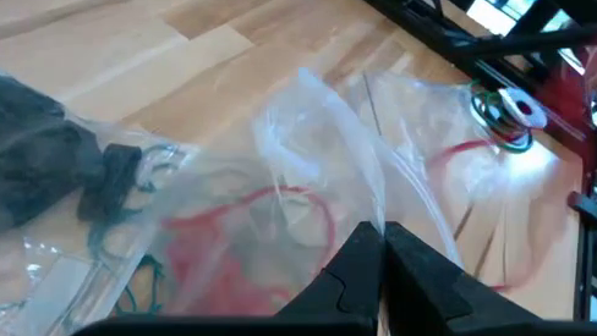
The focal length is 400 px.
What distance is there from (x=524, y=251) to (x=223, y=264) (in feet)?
0.96

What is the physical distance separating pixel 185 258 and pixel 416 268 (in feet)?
0.71

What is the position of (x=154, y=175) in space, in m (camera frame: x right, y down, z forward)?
(-0.101, 0.005, 0.288)

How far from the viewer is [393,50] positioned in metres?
0.51

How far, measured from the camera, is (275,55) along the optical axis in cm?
42.2

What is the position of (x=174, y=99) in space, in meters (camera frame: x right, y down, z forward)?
(-0.103, -0.057, 0.342)

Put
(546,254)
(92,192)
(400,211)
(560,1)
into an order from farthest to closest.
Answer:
(560,1), (546,254), (400,211), (92,192)

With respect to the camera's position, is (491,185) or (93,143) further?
(491,185)

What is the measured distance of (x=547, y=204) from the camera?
1.401ft

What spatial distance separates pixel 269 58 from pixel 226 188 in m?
0.17

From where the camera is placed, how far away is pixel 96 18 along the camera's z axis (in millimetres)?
368

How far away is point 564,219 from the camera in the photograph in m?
0.42

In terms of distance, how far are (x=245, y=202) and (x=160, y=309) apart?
96 millimetres

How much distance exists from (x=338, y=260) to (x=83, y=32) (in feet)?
1.18

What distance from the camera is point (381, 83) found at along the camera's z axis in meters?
0.46

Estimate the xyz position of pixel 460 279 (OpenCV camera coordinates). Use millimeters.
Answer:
(29, 20, 68)

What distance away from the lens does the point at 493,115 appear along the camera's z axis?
48.6 centimetres

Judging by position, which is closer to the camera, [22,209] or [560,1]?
[22,209]

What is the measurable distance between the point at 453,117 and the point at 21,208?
0.42 m

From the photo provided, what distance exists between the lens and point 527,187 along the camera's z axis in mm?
433

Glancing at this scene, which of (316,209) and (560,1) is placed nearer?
(316,209)

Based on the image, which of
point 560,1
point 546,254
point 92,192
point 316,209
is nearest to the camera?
point 92,192

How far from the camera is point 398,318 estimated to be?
0.07 metres
